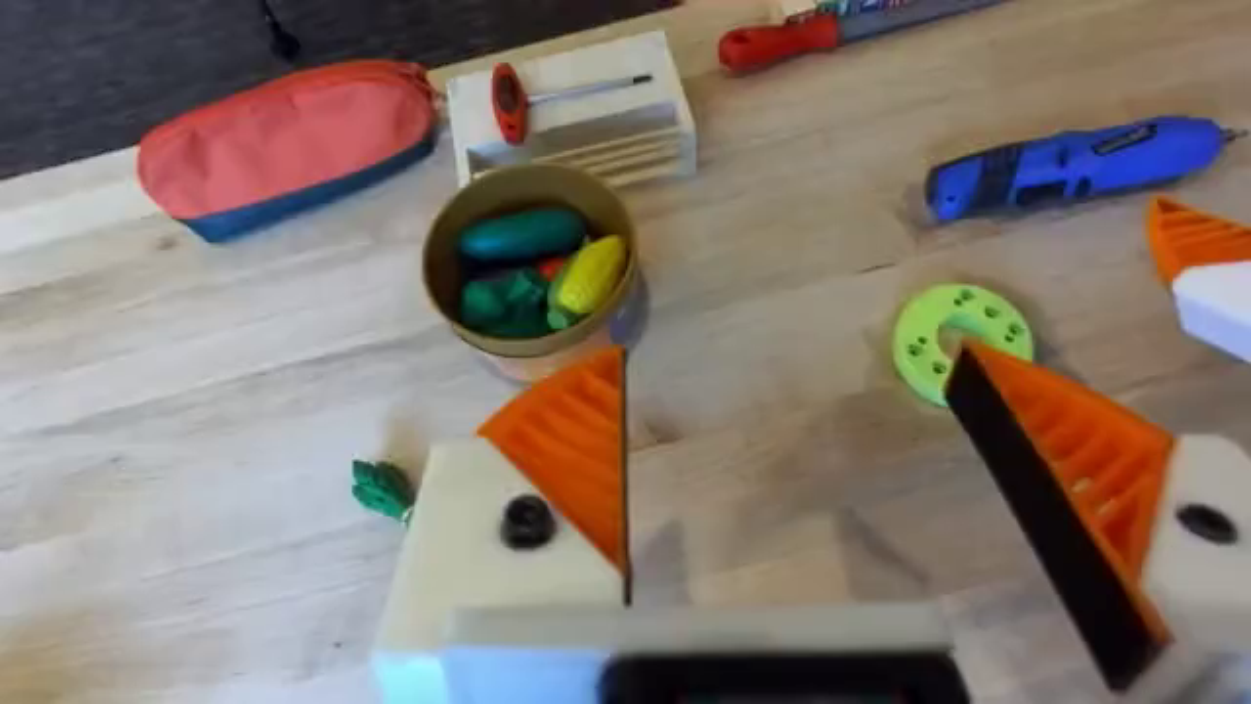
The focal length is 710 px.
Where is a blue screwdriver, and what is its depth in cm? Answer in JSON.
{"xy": [1070, 167], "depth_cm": 53.6}
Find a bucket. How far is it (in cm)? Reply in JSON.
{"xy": [522, 186], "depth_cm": 53.0}
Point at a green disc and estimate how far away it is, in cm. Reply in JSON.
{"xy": [962, 306], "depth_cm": 52.3}
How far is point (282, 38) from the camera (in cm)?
220.6
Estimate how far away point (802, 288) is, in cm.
55.8
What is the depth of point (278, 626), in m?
0.474
